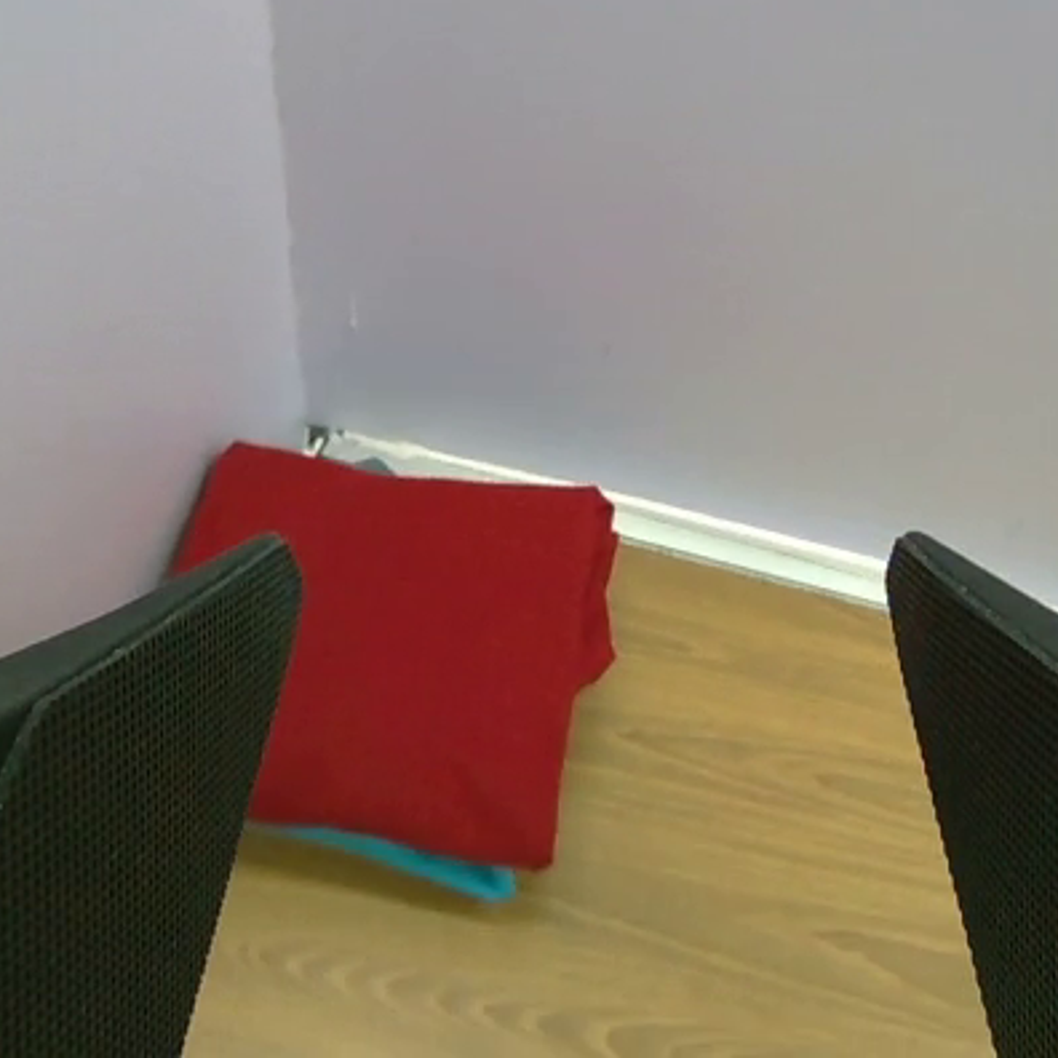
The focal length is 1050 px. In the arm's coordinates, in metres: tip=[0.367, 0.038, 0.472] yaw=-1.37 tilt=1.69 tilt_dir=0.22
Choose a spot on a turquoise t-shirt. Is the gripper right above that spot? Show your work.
Turquoise t-shirt: pixel (410, 858)
Where the gripper would land: below the picture
Error right in the picture ≈ -0.035 m
Error up in the picture ≈ 0.133 m
Picture right, in the arm's axes = (cos(yaw), sin(yaw)) = (cos(-1.37), sin(-1.37)) = (0.199, -0.980)
Picture up, in the arm's axes = (-sin(yaw), cos(yaw)) = (0.980, 0.199)
Move = error right · picture right + error up · picture up = -0.035 · (0.199, -0.980) + 0.133 · (0.980, 0.199) = (0.123, 0.061) m
Target = tip + move = (0.367, 0.038) + (0.123, 0.061) = (0.490, 0.099) m
Length of the move = √(0.123² + 0.061²) = 0.137 m
Lined up (within 0.02 m)? 0.137 ≥ 0.02, so no
